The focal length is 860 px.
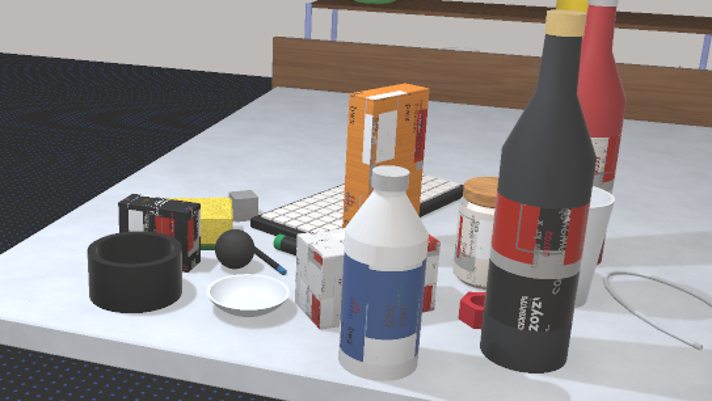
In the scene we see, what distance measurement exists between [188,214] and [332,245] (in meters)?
0.171

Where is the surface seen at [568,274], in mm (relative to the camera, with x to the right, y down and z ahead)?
(175, 61, 729)

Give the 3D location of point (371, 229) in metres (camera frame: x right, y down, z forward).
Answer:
(0.012, 0.024, 0.689)

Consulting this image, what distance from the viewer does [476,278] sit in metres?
0.900

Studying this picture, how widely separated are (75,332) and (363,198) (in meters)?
0.324

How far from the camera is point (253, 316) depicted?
0.806 m

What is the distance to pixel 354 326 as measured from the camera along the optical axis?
0.716 m

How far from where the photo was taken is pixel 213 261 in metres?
0.934

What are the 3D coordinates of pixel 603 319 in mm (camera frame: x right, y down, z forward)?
(240, 116, 861)

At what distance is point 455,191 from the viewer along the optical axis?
1165mm

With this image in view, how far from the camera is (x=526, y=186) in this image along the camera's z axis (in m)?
0.704

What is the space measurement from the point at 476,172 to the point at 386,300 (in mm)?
636

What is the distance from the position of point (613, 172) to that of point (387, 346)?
38.1 centimetres

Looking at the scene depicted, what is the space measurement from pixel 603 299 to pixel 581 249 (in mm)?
192

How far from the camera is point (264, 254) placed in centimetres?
94.1

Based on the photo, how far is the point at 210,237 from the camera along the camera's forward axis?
0.956 meters

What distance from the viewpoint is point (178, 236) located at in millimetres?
889
